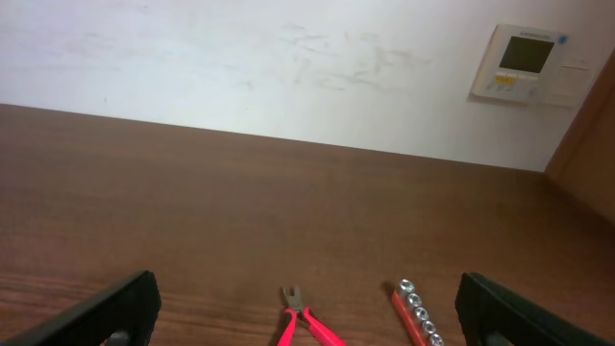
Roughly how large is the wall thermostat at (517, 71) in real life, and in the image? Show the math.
Actual size ~ 13.0 cm
Endpoints: (513, 100), (525, 27)
Apparent size = sqrt((525 - 513)**2 + (100 - 27)**2) = 74 px
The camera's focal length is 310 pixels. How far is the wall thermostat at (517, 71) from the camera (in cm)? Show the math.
Depth = focal length * actual size / apparent size = 310 * 13.0 / 74 = 54.5 cm
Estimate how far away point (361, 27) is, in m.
0.541
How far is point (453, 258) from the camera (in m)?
0.384
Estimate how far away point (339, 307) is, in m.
0.297
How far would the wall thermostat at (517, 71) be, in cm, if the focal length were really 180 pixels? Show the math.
Depth = focal length * actual size / apparent size = 180 * 13.0 / 74 = 31.6 cm
